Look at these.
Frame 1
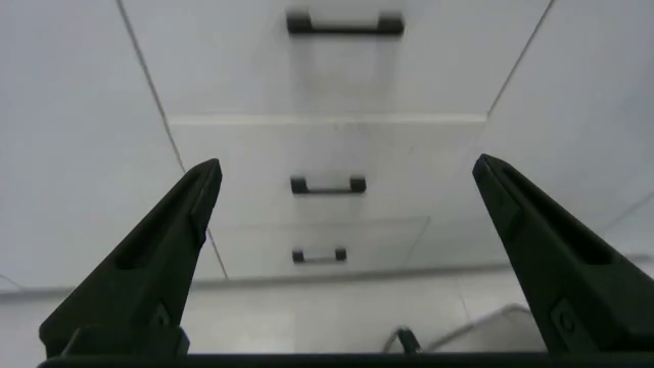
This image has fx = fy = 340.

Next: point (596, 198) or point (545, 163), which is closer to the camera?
point (545, 163)

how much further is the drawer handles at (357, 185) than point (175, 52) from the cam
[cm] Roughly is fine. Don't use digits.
sixteen centimetres

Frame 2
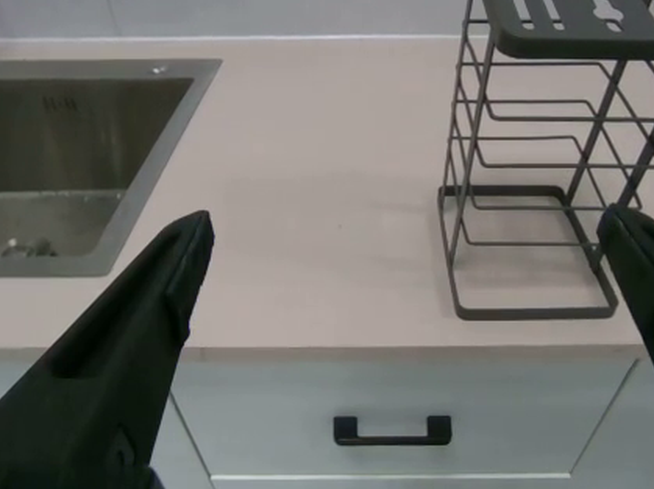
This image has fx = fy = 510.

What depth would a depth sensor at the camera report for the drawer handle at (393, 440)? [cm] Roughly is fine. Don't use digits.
forty-four centimetres

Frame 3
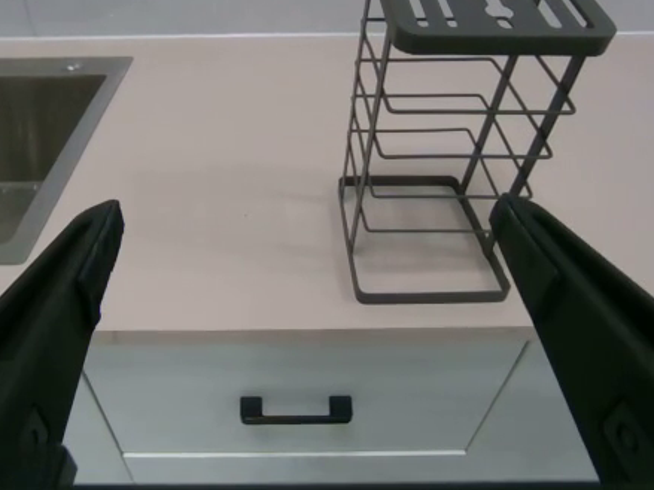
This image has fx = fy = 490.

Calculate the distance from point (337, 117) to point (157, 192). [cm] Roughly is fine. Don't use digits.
twenty-five centimetres

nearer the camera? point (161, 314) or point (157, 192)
point (161, 314)

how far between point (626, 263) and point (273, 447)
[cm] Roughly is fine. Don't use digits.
thirty-seven centimetres

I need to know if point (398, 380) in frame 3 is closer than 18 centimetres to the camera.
no

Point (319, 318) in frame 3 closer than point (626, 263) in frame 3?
yes

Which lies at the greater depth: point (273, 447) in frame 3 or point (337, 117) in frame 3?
point (337, 117) in frame 3

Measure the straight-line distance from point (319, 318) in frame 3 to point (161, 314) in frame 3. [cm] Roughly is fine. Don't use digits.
twelve centimetres

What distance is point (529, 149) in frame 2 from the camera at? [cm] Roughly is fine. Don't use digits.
fifty-three centimetres

